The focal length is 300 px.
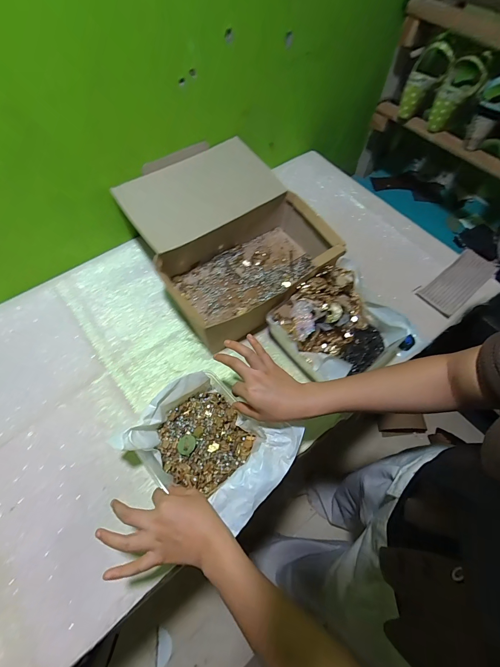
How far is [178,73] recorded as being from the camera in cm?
81.3

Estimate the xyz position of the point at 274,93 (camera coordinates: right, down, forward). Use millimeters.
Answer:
(74, -725, 905)

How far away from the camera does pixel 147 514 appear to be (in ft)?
1.201

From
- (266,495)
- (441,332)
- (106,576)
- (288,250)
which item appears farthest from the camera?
(288,250)

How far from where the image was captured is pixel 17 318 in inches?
23.42

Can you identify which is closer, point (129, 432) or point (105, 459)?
point (129, 432)

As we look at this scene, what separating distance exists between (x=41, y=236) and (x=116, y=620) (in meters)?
0.652

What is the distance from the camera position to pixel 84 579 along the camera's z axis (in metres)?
0.428

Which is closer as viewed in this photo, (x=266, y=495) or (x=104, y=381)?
(x=266, y=495)

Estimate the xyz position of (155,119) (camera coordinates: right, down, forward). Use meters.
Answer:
(-0.320, -0.724, 1.011)

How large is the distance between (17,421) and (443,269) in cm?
89.8

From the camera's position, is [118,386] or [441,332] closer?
[118,386]

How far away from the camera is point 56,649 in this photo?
0.388 metres

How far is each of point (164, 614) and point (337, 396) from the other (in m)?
1.031

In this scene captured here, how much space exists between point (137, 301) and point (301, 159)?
22.23 inches

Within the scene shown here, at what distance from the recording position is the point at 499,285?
0.641m

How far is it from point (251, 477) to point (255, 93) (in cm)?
106.0

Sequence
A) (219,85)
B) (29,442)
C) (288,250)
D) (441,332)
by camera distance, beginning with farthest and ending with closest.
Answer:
(219,85)
(288,250)
(441,332)
(29,442)

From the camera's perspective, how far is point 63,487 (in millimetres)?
479

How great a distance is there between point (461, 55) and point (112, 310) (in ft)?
3.076

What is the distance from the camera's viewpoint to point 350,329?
58.2 cm

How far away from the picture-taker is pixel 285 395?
40.5 cm

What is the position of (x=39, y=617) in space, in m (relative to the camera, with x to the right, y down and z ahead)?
(-0.283, 0.382, 0.403)
